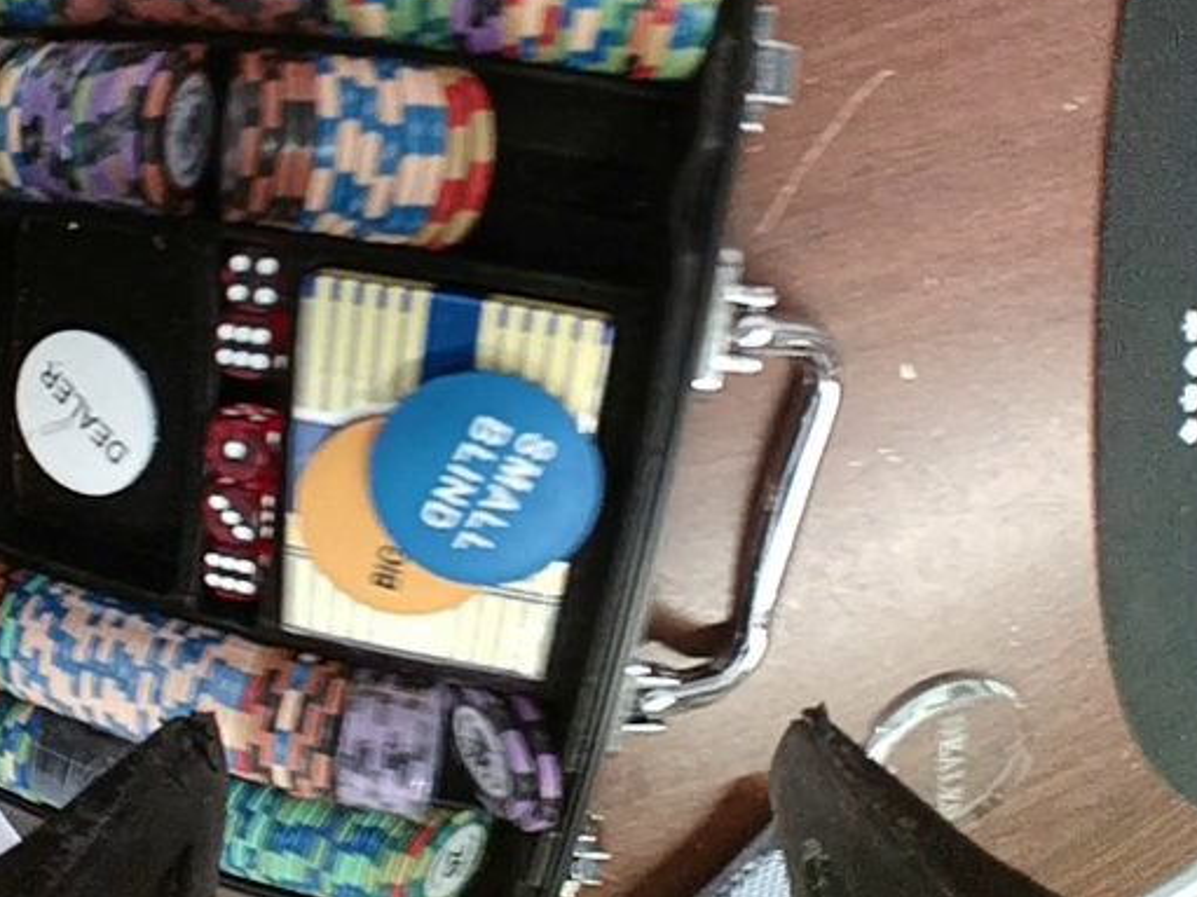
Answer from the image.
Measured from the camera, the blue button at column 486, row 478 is 16 centimetres away.
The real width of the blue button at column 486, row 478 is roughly 5 centimetres.
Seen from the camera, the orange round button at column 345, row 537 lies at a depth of 17 centimetres.
